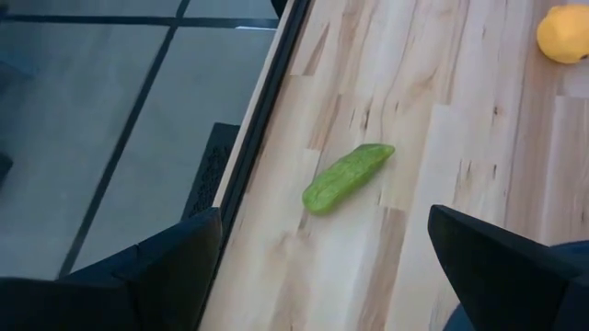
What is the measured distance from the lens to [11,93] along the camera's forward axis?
2308 millimetres

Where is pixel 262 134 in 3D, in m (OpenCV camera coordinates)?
(-0.053, -0.052, 0.458)

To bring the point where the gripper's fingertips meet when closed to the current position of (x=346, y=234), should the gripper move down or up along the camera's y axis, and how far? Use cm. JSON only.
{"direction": "down", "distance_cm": 6.5}

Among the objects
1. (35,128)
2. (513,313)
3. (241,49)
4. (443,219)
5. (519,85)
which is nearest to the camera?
(513,313)

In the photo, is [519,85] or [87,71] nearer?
[519,85]

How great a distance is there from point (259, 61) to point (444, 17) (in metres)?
1.32

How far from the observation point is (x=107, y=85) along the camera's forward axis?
1989mm

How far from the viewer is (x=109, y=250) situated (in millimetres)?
1576

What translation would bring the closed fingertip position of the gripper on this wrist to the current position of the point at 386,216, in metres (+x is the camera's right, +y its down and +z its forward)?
(0.099, 0.040, 0.259)

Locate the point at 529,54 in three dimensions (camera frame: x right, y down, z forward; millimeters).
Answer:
(295, -145, 375)

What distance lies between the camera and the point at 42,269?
5.526 ft

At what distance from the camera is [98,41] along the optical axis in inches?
85.38

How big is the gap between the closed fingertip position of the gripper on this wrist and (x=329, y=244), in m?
0.28

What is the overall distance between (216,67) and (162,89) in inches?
15.02

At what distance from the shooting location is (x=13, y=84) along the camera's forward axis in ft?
7.69

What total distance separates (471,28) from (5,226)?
2.63m

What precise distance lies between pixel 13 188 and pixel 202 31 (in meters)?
1.64

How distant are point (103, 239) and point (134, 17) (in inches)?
61.42

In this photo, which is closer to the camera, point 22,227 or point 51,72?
point 22,227

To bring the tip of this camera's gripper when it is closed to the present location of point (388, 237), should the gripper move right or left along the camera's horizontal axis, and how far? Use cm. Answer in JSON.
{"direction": "right", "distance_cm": 10.0}

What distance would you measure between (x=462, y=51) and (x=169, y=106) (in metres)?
1.67

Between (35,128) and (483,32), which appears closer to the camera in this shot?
(483,32)

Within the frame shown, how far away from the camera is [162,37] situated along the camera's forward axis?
195.7cm

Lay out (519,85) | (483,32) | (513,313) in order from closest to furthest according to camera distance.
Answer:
1. (513,313)
2. (519,85)
3. (483,32)

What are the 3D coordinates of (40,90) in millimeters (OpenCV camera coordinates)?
(-1922, -585, 2209)

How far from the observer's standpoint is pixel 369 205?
379mm

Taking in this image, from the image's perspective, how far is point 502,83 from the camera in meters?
0.37
